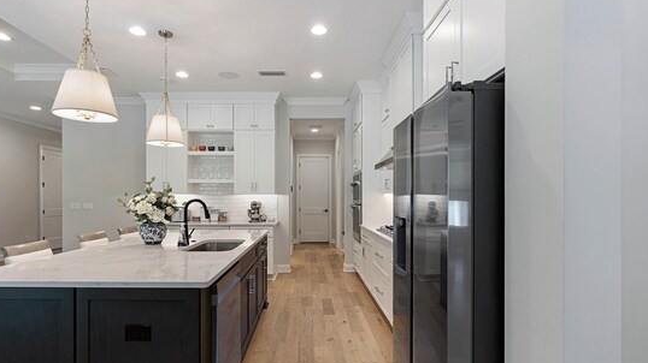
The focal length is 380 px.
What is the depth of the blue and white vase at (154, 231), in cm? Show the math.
Edges: (138, 231), (167, 231)
Actual size ≈ 22.3 cm
Apparent size = 167 - 138 = 29 px
Depth = focal length · actual size / apparent size = 380 · 22.3 / 29 = 292.2 cm
